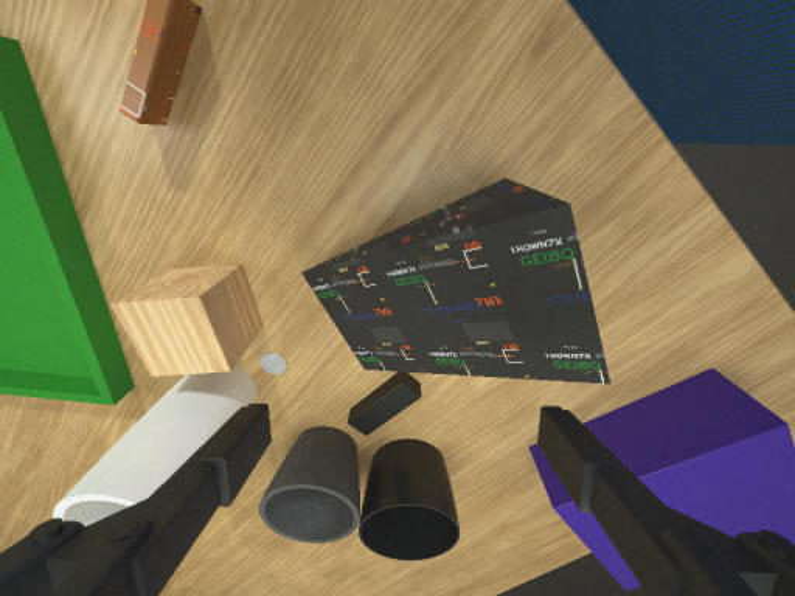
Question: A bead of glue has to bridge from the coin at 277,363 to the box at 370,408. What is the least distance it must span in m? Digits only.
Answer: 0.061

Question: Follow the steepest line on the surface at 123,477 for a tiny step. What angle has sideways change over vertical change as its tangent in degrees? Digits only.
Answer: 0

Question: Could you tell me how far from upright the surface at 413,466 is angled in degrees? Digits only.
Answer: 6

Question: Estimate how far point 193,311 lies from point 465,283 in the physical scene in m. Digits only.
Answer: 0.139

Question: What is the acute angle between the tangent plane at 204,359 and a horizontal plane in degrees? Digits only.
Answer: 0

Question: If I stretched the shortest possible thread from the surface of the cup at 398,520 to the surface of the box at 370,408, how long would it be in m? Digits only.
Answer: 0.029

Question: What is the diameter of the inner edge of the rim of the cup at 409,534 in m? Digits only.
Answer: 0.072

